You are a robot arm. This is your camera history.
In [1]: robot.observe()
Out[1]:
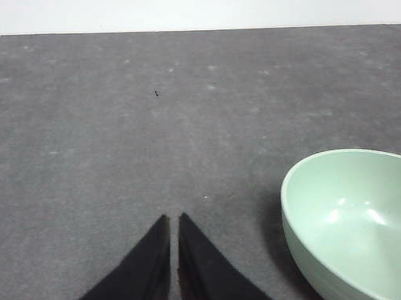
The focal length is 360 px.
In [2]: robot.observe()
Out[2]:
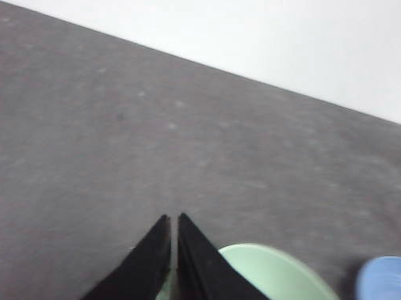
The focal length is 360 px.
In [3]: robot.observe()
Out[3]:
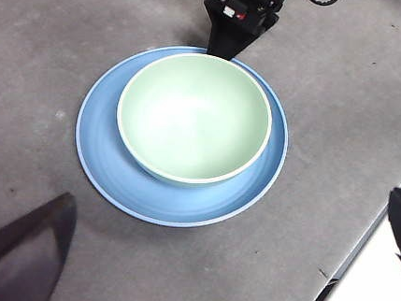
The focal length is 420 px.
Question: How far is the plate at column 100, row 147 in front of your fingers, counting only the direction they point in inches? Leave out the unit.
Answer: 10.2

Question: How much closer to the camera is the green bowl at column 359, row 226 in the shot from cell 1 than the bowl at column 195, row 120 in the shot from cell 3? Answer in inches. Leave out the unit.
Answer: 6.3

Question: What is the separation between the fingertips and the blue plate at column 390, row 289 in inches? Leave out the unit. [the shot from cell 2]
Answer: 15.8

